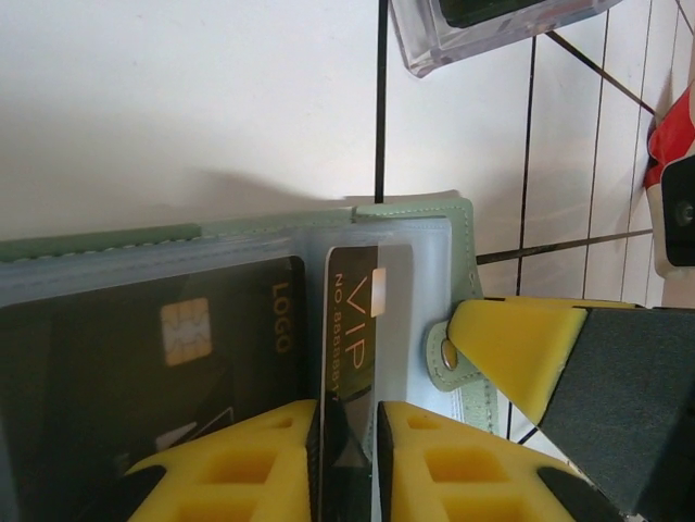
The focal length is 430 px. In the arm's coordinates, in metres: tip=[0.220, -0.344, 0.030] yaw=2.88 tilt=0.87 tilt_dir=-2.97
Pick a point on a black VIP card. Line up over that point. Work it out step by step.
Black VIP card: pixel (353, 315)
Spot straight below the gripper: (351, 420)
Offset right in the image ≈ -0.004 m
Offset up in the image ≈ 0.025 m
Image right, in the arm's axes = (cos(yaw), sin(yaw)) = (cos(2.88), sin(2.88)) = (-0.966, 0.259)
Image up, in the arm's axes = (-sin(yaw), cos(yaw)) = (-0.259, -0.966)
Move = offset right * image right + offset up * image up = -0.004 * (-0.966, 0.259) + 0.025 * (-0.259, -0.966) = (-0.003, -0.025) m
New position = tip + move = (0.220, -0.344) + (-0.003, -0.025) = (0.217, -0.369) m
Distance to move = sqrt((-0.003)^2 + (-0.025)^2) = 0.025 m
Already lined up (within 0.02 m)? 0.025 >= 0.02, so no
